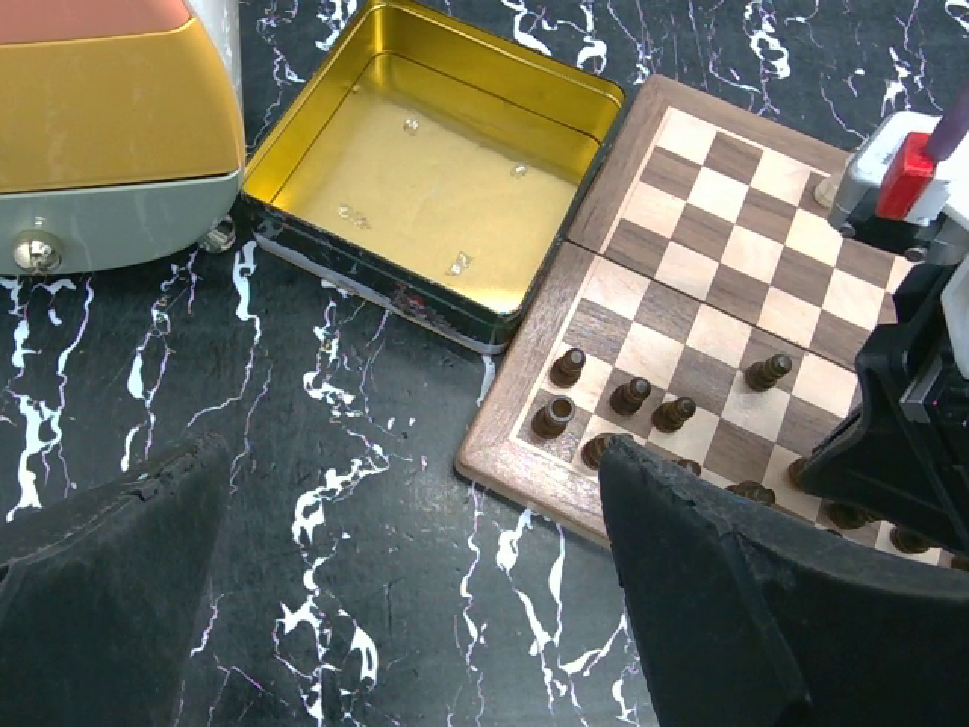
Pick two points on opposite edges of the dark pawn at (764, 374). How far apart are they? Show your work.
Actual span ~ 2.6 cm
Edges: (747, 383), (791, 361)
Apparent span = sqrt((791 - 747)**2 + (383 - 361)**2) = 49 px
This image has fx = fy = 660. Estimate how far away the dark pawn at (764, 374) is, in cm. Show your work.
Depth = focal length * actual span / apparent span = 660 * 2.6 / 49 = 35.0 cm
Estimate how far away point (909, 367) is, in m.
0.22
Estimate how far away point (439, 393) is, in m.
0.37
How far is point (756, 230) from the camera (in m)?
0.38
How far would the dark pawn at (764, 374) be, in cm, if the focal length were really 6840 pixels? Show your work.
Depth = focal length * actual span / apparent span = 6840 * 2.6 / 49 = 362.9 cm
